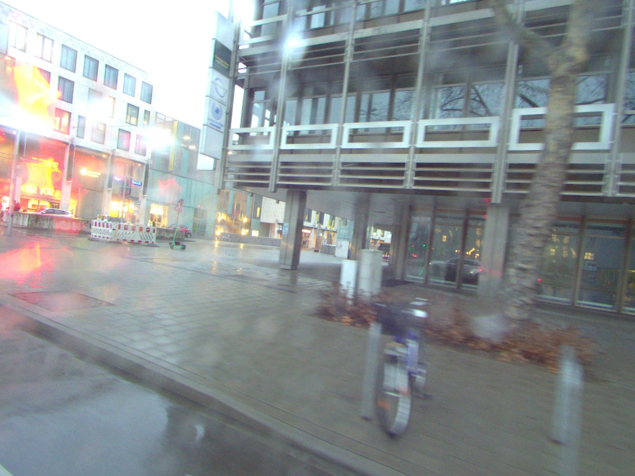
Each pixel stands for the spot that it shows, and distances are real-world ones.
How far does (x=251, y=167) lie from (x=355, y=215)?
29.1 feet

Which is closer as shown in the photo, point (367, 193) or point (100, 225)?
point (367, 193)

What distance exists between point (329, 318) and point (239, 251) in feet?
77.8

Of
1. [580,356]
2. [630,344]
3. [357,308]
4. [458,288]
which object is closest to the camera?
[580,356]

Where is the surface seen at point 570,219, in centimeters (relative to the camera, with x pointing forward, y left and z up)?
(1385, -874, 62)

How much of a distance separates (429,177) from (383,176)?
1572 millimetres

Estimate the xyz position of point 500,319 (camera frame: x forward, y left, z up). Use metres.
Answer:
(6.57, -3.04, -1.31)

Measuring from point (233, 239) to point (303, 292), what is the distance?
53.2 meters

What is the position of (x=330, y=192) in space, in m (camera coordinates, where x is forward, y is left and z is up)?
(14.83, -0.49, 1.66)

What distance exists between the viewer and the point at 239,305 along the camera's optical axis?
24.7ft

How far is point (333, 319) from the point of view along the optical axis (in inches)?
289

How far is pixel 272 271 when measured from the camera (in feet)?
49.2

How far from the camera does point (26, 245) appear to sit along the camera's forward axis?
14.5 metres

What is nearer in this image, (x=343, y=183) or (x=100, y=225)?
(x=343, y=183)

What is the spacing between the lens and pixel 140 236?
21395 millimetres

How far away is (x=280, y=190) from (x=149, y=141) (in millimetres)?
45699

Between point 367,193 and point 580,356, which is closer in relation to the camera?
point 580,356

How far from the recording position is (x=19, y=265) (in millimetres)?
9643

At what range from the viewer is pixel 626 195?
31.9ft

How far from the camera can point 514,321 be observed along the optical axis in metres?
7.03

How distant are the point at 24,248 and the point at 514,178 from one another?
16.0 m

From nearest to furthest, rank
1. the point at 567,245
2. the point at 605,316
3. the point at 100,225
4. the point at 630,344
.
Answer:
the point at 630,344
the point at 605,316
the point at 100,225
the point at 567,245

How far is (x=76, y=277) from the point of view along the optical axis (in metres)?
8.48
